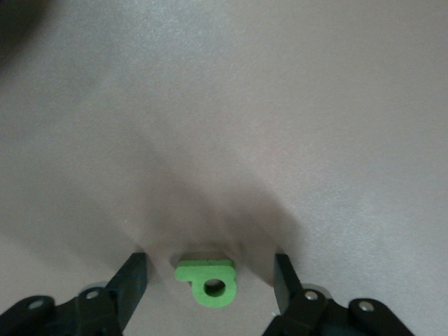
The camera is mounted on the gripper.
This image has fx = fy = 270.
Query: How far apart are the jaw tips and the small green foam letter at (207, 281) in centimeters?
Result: 1.8 cm
